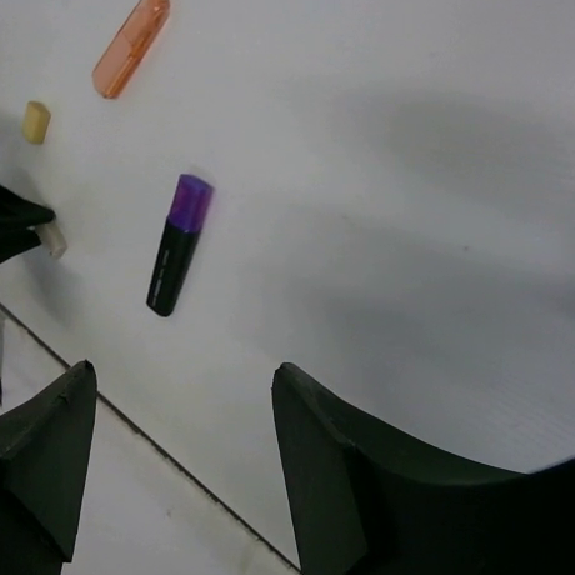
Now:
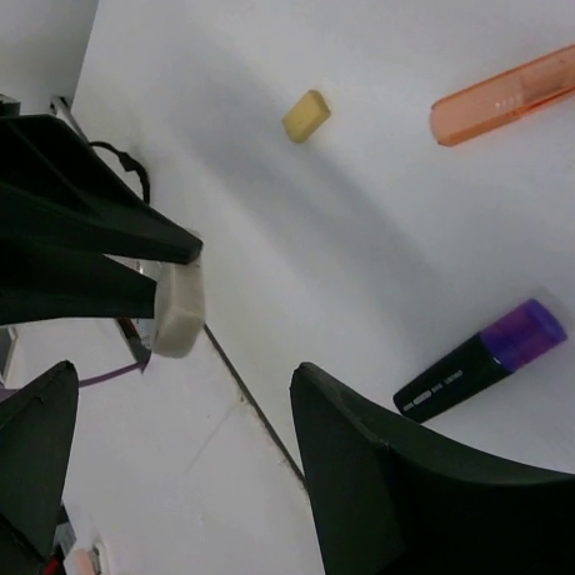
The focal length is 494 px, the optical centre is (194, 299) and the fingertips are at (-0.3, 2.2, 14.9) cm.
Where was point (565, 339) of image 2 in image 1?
[213, 190]
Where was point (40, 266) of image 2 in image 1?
out of view
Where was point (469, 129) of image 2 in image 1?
[118, 81]
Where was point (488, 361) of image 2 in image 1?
[181, 235]
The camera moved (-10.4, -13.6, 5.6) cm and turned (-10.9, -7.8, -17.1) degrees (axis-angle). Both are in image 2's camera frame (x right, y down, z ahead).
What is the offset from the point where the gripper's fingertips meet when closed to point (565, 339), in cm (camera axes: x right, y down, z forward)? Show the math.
In image 1: (213, 190)
Lens distortion: small
Without the rotation = (213, 190) rotated by (10.9, 7.8, 17.1) degrees = (332, 106)
Disparity in x = 332 − 565 = -233 px
Pixels from centre = 332 − 194 = 138 px
Depth = (focal length × move right − pixels from centre × move ahead) ÷ disparity = (494 × (-10.4) − 138 × 5.6) ÷ (-233) = (-5137.6 − 772.8) ÷ (-233) = -5910.4 ÷ (-233) = 25.4 cm
Right of the camera ≈ 19.4 cm
Down from the camera ≈ 2.1 cm
Offset = (right, down, depth) − fingertips = (19.4, 2.1, 25.4) − (-0.3, 2.2, 14.9) = (19.7, -0.1, 10.5) cm
Between the fingers? no
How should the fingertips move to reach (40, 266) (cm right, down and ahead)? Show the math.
In image 1: out of view, so can't triangulate
Estimated depth ≈ 17.7 cm
Right of the camera = (x − centre x) × depth ÷ focal length = (40 − 194) × 17.7 ÷ 494 = -5.5 cm
Down from the camera = (y − centre y) × depth ÷ focal length = (266 − 299) × 17.7 ÷ 494 = -1.2 cm
Offset = (right, down, depth) − fingertips = (-5.5, -1.2, 17.7) − (-0.3, 2.2, 14.9) = (-5.2, -3.4, 2.8) cm
Between the fingers? no
